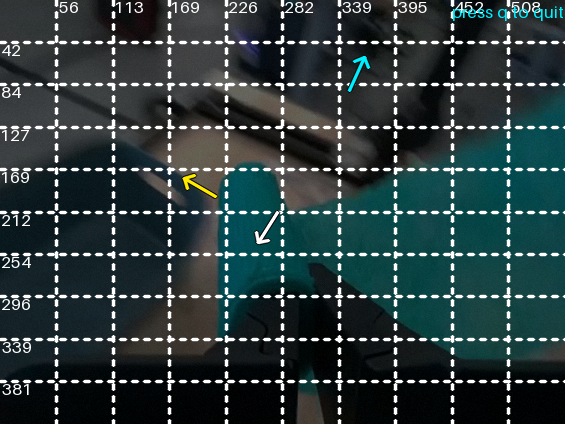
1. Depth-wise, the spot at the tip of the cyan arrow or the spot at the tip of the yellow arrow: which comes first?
The spot at the tip of the yellow arrow
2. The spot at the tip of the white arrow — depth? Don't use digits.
Four inches
